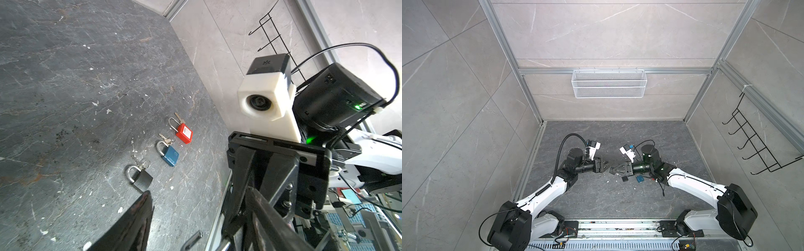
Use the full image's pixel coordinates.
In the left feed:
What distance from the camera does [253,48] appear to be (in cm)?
62.8

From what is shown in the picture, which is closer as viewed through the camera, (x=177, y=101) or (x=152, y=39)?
(x=177, y=101)

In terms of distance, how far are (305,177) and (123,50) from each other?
17.61 inches

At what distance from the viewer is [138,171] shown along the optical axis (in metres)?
0.28

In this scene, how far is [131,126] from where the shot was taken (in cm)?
30.5

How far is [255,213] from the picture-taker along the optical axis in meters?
0.08

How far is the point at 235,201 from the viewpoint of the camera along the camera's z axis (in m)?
0.12

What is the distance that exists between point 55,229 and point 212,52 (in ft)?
2.39

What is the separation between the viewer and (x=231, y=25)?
2.101 feet

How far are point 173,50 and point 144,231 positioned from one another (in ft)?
2.06

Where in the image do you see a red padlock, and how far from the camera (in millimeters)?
[184,132], 402 millimeters

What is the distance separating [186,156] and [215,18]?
1.989 feet

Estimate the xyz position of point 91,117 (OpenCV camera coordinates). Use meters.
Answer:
(-0.194, -0.002, 0.248)

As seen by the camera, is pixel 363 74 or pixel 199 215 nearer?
pixel 199 215

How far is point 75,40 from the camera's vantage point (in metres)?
0.28

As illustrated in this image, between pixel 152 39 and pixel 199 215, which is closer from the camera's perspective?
pixel 199 215

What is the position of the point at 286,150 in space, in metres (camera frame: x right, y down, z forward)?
(0.082, 0.029, 0.135)

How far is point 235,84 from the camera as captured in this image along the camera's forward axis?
0.71 meters
